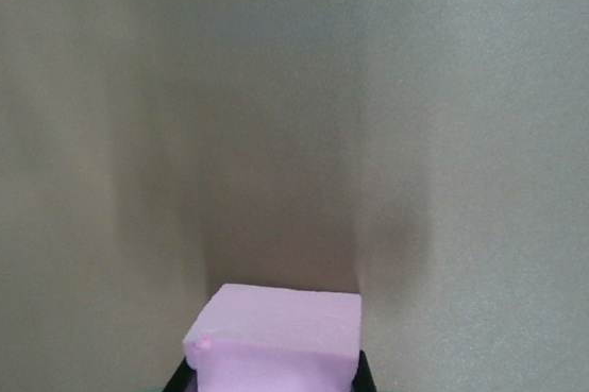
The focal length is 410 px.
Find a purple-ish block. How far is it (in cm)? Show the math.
Position in the image: (272, 352)
Edge pixels: (198, 381), (350, 384)
Size in the image = sqrt((350 - 198)^2 + (384 - 381)^2) = 152 px
Physical size ≈ 4.9 cm
Distance = focal length * physical size / size in the image = 410 * 4.9 / 152 = 13.2 cm
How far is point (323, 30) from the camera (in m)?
0.17
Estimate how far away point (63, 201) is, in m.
0.21
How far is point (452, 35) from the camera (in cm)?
16.4
